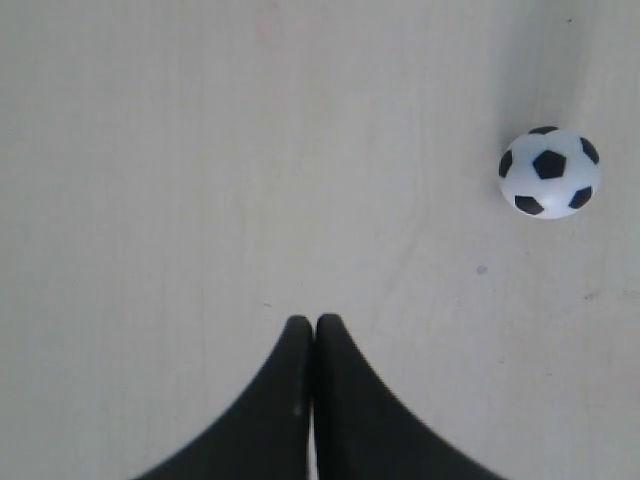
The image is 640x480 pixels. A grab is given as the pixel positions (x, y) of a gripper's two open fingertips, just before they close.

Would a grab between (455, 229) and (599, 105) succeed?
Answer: Yes

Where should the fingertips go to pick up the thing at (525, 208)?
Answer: [[519, 239], [539, 100]]

